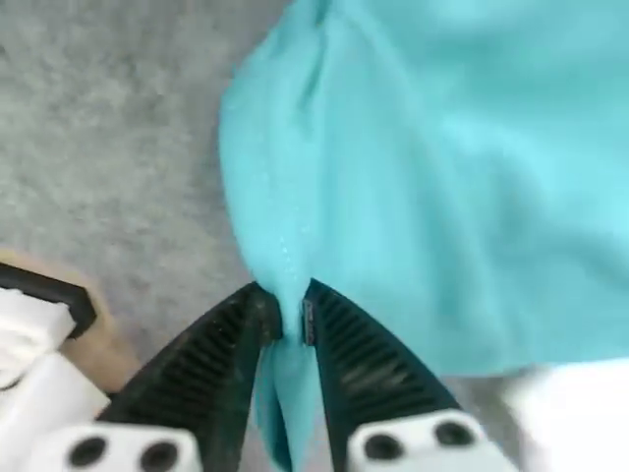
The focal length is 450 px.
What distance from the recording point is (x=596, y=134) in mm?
127

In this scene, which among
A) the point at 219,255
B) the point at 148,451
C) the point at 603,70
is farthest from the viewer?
the point at 219,255

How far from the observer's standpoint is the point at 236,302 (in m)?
0.120

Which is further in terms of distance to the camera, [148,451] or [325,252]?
[325,252]

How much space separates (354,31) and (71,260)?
0.371 feet

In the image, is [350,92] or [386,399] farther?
[350,92]

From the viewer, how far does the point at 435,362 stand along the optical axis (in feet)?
0.516

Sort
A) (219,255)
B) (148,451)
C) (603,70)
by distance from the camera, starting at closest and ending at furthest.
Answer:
(148,451) < (603,70) < (219,255)

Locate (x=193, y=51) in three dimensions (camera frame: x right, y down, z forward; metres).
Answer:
(-0.031, -0.048, 0.121)

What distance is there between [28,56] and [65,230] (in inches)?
2.05

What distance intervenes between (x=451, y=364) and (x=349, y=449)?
94mm

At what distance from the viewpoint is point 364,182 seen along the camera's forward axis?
0.135m

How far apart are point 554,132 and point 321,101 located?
67mm

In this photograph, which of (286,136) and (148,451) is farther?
(286,136)

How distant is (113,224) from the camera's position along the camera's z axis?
5.61 inches

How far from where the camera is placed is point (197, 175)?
13.7 cm

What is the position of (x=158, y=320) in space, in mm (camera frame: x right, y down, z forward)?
(-54, 32, 159)

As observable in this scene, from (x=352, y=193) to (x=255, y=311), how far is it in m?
0.046

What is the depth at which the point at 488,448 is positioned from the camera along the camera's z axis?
0.242ft

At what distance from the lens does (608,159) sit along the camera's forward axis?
0.129m

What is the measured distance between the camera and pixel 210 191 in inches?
5.47

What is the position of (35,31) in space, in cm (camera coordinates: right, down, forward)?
(-7.2, -5.2, 11.7)

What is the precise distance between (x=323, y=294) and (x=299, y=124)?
4.8 cm
